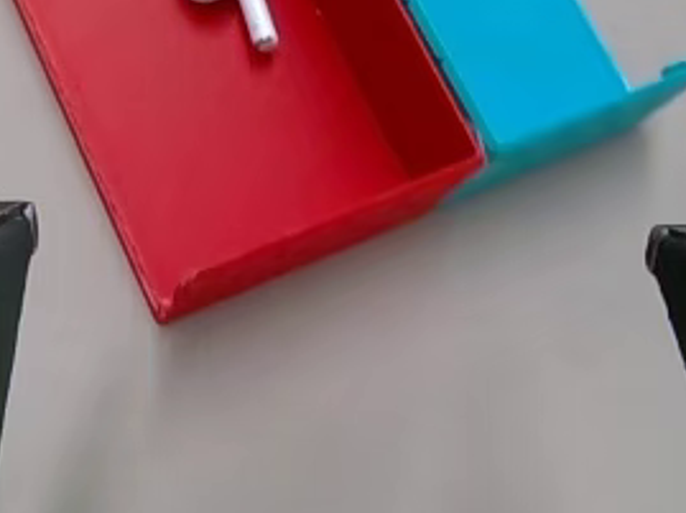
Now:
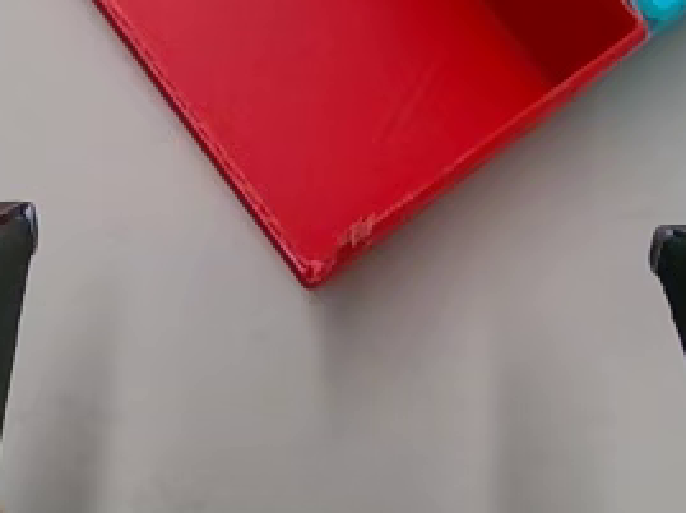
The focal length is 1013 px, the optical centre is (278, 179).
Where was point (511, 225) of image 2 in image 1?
[351, 306]
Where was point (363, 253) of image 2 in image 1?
[213, 302]
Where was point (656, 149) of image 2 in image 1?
[499, 266]
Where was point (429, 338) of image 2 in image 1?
[254, 386]
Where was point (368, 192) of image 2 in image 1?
[230, 253]
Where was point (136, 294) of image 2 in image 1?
hidden
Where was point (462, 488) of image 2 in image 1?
out of view
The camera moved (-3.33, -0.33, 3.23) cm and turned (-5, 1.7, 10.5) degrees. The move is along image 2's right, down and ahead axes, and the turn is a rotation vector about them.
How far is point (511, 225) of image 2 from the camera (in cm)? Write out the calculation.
Match in image 1: (351, 306)
Lens distortion: small
With the camera's turn undone = (351, 306) rotated by (5, -1.7, -10.5) degrees = (334, 205)
Parallax in x = 334 − 511 = -177 px
Pixels from centre = 334 − 278 = 56 px
Depth = (focal length × move right − pixels from centre × move ahead) ÷ parallax = (1013 × (-3.33) − 56 × 3.23) ÷ (-177) = (-3373.29 − 180.88) ÷ (-177) = -3554.17 ÷ (-177) = 20.1 cm
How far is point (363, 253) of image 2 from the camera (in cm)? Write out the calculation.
Match in image 1: (213, 302)
Lens distortion: small
With the camera's turn undone = (213, 302) rotated by (5, -1.7, -10.5) degrees = (199, 226)
Parallax in x = 199 − 363 = -164 px
Pixels from centre = 199 − 278 = -79 px
Depth = (focal length × move right − pixels from centre × move ahead) ÷ parallax = (1013 × (-3.33) − (-79) × 3.23) ÷ (-164) = (-3373.29 − (-255.17)) ÷ (-164) = -3118.12 ÷ (-164) = 19.0 cm
